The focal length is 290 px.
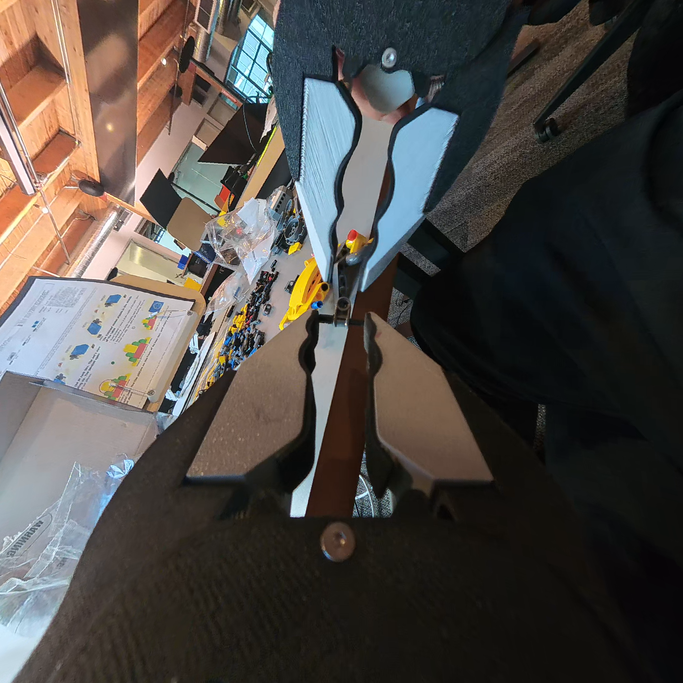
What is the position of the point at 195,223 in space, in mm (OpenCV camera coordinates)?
(-1043, -840, 2041)

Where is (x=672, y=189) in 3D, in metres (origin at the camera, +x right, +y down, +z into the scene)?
(0.172, -0.079, 0.149)

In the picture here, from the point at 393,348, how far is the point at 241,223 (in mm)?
592

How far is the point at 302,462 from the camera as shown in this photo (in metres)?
0.073

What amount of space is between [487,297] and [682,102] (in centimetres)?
15.0

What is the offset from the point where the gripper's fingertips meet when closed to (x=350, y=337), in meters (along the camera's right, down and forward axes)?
(0.006, 0.012, 0.039)

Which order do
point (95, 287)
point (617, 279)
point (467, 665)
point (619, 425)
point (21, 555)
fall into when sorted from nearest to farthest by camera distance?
point (467, 665)
point (617, 279)
point (619, 425)
point (21, 555)
point (95, 287)

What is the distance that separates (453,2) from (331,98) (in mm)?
51

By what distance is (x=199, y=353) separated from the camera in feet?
2.612

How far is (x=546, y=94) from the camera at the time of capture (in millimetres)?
1069

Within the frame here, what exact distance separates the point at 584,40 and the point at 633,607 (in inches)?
64.64

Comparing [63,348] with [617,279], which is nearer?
[617,279]

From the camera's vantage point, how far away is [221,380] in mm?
90

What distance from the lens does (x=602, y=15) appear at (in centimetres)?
70.6

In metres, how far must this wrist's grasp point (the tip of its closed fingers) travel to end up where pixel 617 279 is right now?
0.156

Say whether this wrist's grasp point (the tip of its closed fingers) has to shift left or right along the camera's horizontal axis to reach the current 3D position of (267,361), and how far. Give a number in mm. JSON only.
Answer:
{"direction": "left", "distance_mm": 25}

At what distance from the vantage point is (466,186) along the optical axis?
4.070 feet

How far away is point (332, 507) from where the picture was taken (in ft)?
0.520

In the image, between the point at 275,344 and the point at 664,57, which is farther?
the point at 664,57

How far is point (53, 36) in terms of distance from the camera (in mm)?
3553

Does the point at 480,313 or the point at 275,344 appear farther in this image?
the point at 480,313

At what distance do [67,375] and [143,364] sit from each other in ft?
0.459

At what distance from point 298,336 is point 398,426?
0.053m

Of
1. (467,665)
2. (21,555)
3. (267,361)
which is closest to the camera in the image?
(467,665)

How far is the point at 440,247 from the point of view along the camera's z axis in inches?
29.07

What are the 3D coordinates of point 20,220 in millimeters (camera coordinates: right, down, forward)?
(-4787, -1801, 4273)

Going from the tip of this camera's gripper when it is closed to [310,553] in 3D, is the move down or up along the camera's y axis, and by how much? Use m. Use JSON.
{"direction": "down", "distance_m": 0.051}
